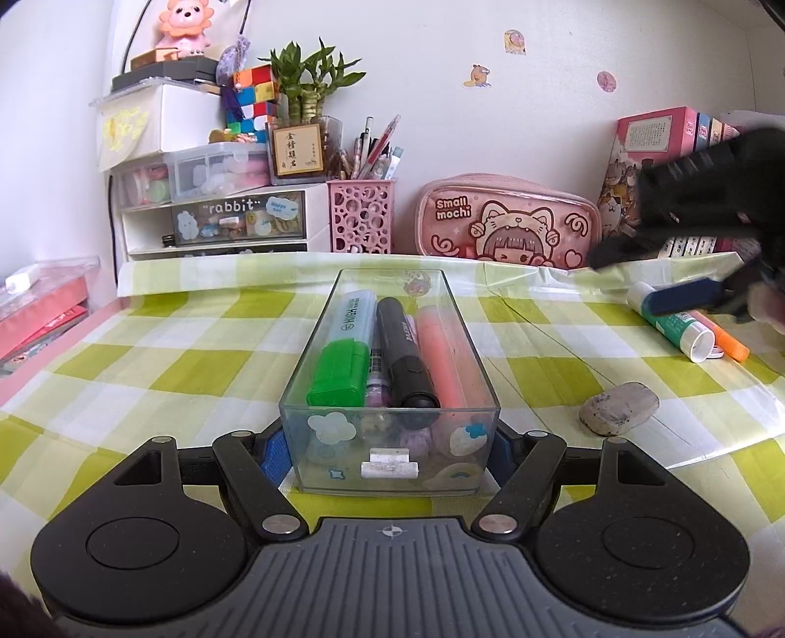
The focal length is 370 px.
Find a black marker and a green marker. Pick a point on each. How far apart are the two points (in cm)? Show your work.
Black marker: at (410, 377), depth: about 15.2 cm
Green marker: at (344, 359), depth: about 16.3 cm
Difference across the image: about 2.9 cm
Depth difference = 16.3 - 15.2 = 1.1 cm
Total distance = sqrt(difference across the image^2 + depth difference^2) = sqrt(2.9^2 + 1.1^2) = 3.1 cm
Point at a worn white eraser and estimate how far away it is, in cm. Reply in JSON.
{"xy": [612, 412], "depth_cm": 16.0}
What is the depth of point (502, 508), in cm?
6.4
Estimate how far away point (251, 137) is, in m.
0.359
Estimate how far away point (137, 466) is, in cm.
7.1
